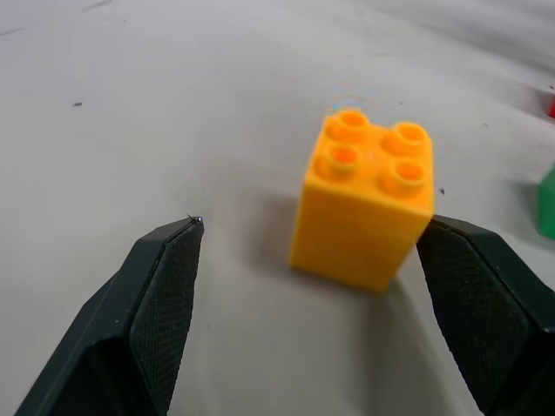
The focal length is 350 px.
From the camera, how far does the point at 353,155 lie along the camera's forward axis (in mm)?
83

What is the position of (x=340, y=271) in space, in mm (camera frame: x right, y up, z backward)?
(18, -18, -96)

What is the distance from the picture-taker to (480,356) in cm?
6.7

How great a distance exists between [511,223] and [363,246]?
0.078 meters

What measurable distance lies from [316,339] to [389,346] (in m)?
0.020

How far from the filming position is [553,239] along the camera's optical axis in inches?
4.89

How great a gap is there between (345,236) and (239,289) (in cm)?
3.5

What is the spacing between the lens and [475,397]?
69mm

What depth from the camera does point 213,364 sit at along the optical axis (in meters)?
0.086

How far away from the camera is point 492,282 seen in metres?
0.065

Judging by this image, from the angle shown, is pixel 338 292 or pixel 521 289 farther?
pixel 338 292

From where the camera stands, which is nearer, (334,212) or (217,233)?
(334,212)

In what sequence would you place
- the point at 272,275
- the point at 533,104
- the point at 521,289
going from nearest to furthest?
the point at 521,289 → the point at 272,275 → the point at 533,104

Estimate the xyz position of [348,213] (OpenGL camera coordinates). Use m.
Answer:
(0.017, -0.001, -0.082)

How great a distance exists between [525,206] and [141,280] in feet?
0.471

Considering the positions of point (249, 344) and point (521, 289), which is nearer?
point (521, 289)

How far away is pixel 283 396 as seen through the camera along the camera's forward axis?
0.083 meters

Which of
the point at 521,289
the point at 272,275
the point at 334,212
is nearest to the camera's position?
the point at 521,289

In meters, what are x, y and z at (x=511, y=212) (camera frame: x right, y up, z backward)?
(0.090, -0.002, -0.132)

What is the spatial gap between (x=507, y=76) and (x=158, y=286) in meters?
0.239

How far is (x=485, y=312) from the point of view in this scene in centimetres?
6.6

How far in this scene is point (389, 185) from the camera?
0.079 meters

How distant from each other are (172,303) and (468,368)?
0.210 feet
